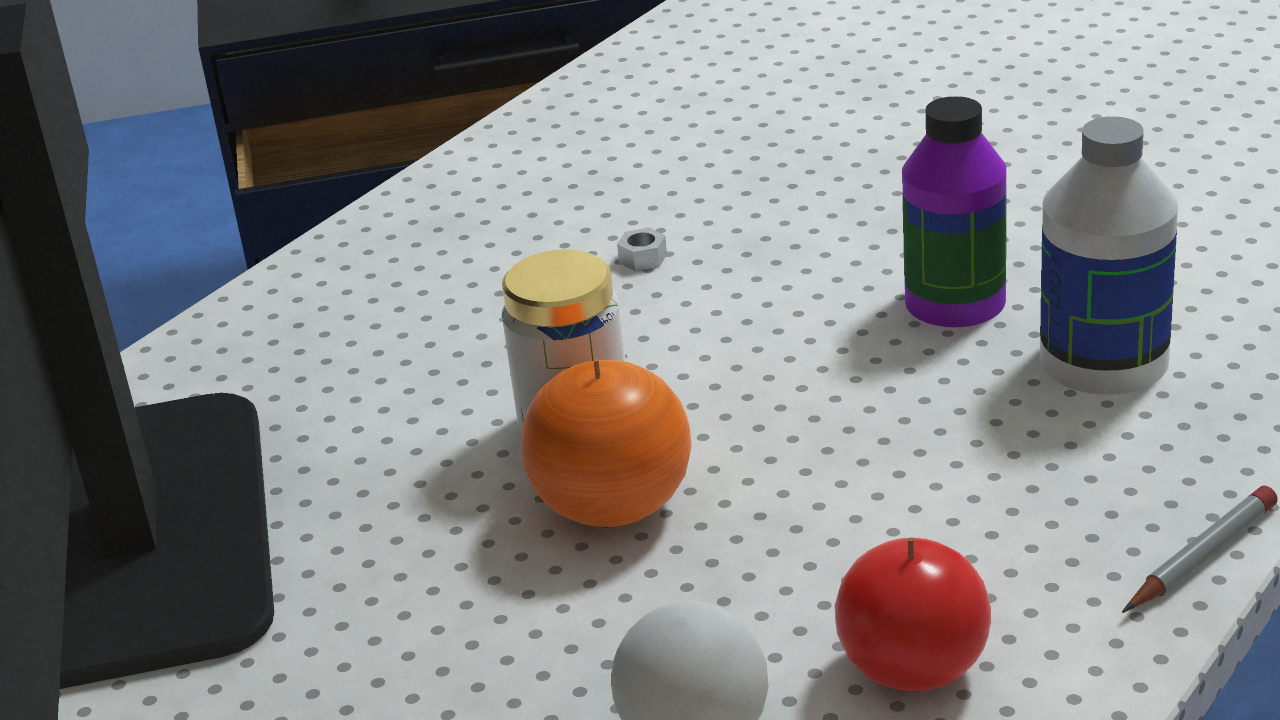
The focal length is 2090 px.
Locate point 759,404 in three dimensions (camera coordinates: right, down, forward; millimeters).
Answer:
(64, 24, 1112)

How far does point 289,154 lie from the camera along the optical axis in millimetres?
2505

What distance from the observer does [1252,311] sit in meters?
1.15

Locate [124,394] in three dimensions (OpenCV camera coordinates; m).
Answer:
(-0.253, 0.017, 1.023)

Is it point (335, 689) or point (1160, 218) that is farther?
point (1160, 218)

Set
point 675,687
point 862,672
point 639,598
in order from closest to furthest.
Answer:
point 675,687 → point 862,672 → point 639,598

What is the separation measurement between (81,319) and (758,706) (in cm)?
35.9

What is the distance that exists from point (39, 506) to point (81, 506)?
189 mm

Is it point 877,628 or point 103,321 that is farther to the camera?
point 103,321

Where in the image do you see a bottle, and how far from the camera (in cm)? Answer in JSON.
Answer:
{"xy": [954, 219], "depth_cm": 112.1}

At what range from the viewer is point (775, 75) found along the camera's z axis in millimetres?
1449

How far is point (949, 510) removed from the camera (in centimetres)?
102.1

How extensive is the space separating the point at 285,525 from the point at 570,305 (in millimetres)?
184

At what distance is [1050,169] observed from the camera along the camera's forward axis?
1.30m

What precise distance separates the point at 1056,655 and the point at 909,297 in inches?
11.68

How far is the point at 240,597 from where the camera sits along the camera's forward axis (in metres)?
1.00

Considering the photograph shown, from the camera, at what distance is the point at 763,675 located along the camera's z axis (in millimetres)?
872

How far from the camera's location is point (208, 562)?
3.354 feet
